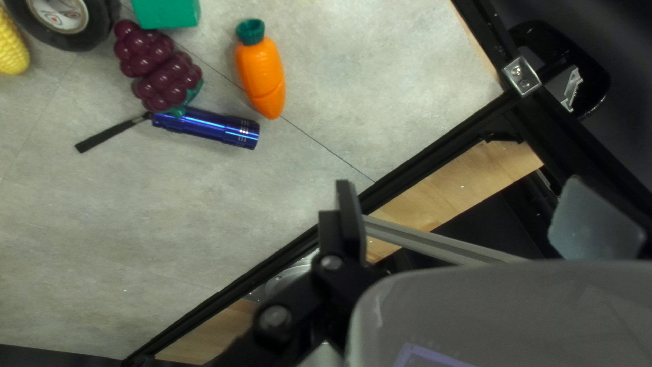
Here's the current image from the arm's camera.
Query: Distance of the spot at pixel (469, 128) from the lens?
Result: about 369 mm
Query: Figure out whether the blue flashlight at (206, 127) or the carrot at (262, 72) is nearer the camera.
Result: the carrot
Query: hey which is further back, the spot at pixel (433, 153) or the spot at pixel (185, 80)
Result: the spot at pixel (433, 153)
